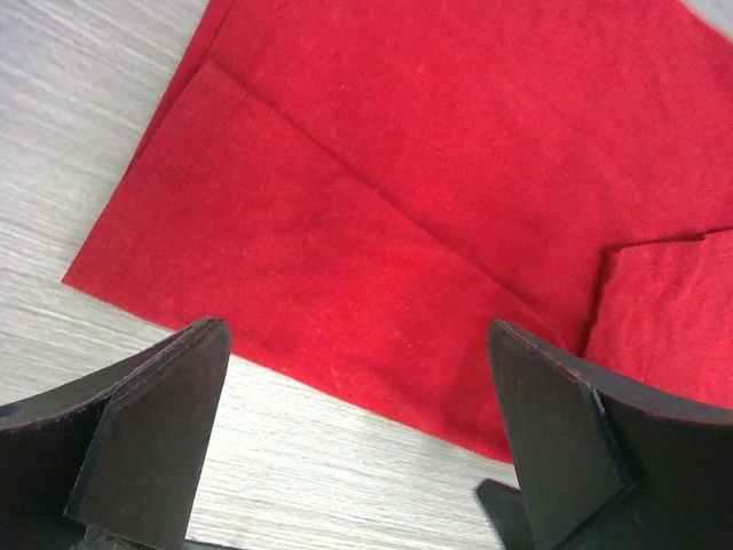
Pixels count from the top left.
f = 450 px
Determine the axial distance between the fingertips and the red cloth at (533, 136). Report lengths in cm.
About 19.2 centimetres.
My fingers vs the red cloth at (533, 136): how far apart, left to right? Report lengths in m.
Roughly 0.120 metres right for the red cloth at (533, 136).
